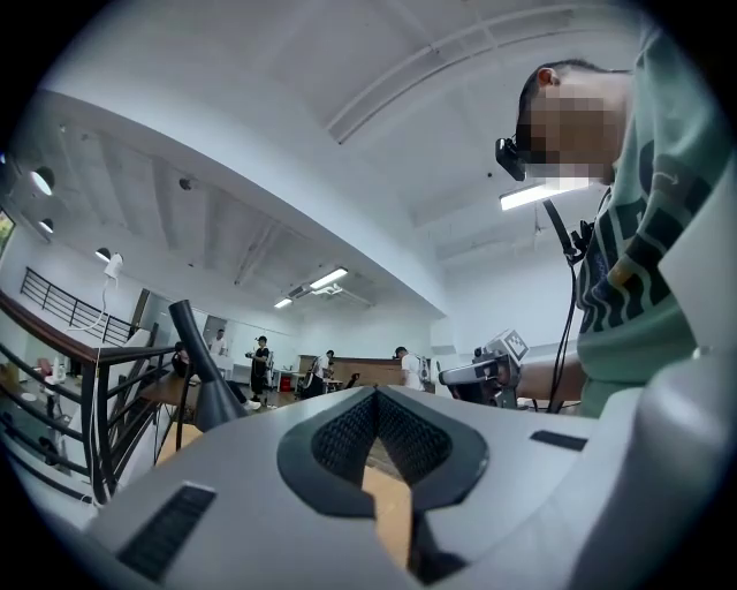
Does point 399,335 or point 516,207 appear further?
point 399,335

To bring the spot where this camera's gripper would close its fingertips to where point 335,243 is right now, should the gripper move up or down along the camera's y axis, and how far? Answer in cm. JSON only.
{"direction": "up", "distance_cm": 51.5}

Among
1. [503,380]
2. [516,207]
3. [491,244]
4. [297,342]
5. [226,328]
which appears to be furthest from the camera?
[297,342]

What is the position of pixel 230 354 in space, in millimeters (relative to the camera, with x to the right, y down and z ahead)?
(-4701, 1869, 4765)

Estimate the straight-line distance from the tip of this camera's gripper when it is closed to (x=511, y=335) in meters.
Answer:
0.33

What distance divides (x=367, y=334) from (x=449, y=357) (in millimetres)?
2121

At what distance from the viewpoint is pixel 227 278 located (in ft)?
16.73

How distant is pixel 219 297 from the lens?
4898 mm

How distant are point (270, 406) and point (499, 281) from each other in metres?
5.42

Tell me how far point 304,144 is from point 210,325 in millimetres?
6578

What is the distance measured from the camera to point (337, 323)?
526.9cm

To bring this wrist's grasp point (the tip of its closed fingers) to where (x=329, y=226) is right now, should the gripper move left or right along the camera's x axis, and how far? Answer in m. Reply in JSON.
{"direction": "left", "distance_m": 0.330}

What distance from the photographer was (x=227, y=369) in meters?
2.79

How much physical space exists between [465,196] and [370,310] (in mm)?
3320

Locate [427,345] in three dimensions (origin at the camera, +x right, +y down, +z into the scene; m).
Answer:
(1.103, 0.910, 3.253)

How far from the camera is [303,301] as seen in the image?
5773 millimetres

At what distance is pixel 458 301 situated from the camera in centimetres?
305.3

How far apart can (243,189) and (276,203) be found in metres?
0.25

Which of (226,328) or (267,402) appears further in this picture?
(226,328)

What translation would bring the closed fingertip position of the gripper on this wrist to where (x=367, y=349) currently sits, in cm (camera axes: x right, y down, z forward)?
(-9.1, 121.0, 408.6)

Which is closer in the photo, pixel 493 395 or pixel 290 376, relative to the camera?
pixel 493 395

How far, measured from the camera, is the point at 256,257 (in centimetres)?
376.9

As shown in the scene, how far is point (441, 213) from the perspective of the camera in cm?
226.1

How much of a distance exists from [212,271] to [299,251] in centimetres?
408.5

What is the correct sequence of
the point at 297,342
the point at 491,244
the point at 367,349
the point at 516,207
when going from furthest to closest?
the point at 297,342 → the point at 367,349 → the point at 491,244 → the point at 516,207

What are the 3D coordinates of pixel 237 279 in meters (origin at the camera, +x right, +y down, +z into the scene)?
(-4.430, -0.639, 4.945)

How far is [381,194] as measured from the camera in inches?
80.75
